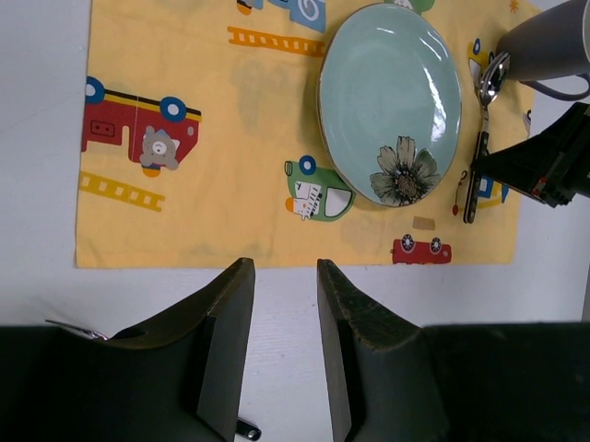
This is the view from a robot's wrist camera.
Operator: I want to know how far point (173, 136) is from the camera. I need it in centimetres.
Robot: 27.1 centimetres
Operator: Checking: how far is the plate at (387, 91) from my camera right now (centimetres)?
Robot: 36.8 centimetres
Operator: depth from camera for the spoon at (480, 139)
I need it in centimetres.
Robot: 45.5 centimetres
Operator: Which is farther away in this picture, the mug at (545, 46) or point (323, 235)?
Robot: the mug at (545, 46)
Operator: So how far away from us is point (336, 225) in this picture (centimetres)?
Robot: 35.8 centimetres
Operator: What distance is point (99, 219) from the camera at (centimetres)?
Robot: 25.0 centimetres
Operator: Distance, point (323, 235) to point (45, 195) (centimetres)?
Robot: 22.5 centimetres
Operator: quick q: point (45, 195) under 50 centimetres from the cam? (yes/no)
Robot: yes
